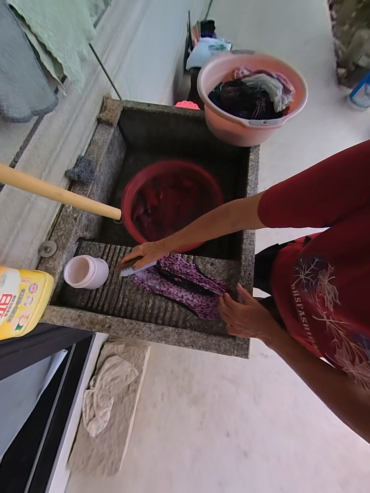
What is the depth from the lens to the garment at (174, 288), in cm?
47.6
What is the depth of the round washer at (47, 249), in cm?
44.2
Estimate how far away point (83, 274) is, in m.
0.448
